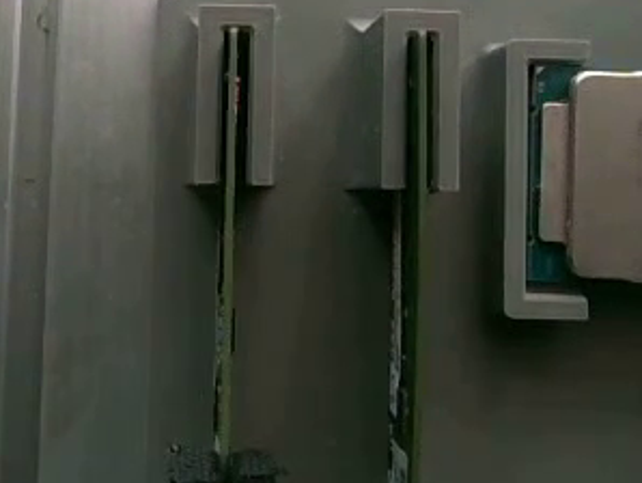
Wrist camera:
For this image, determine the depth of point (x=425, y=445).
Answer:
Roughly 7.7 in from the viewpoint.
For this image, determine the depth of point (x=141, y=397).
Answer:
Roughly 7.4 in from the viewpoint.
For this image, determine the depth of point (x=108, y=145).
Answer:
Roughly 7.3 in from the viewpoint.
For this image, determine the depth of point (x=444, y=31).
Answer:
Roughly 6.6 in from the viewpoint.
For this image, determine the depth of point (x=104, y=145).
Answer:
Roughly 7.2 in from the viewpoint.
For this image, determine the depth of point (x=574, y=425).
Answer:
Roughly 7.9 in from the viewpoint.
